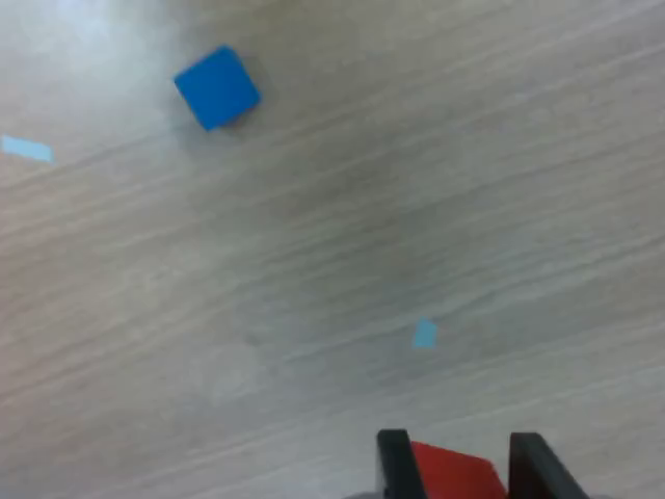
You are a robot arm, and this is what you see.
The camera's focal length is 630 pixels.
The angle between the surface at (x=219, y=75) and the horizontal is 0 deg.
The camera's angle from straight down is 16 deg.
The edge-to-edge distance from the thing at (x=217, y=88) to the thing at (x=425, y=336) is 13.4 centimeters.
